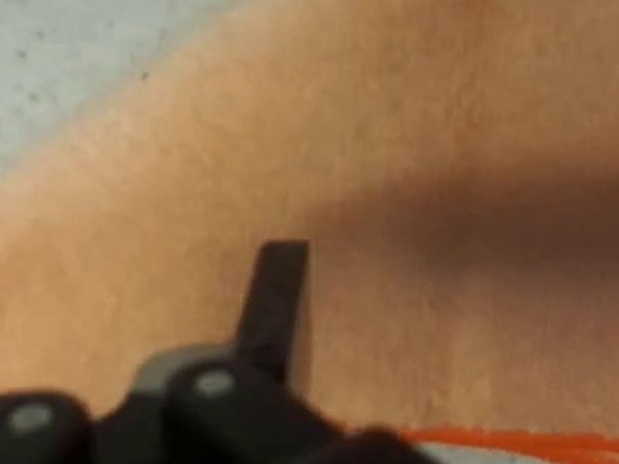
> How far is point <509, 101> from point <421, 384>? Report lengths in inches. No need to be exact.
Around 2 inches.
> Say the depth of point <229, 88>. Report lengths in inches. No need to be exact.
Looks like 7 inches.
> How far is point <63, 438> from point <476, 43>? Report lengths in inches. No need to be exact.
Just about 4 inches.
> distance camera point <509, 101>
Report lengths in inches. No need to be exact.
I'd say 7 inches.
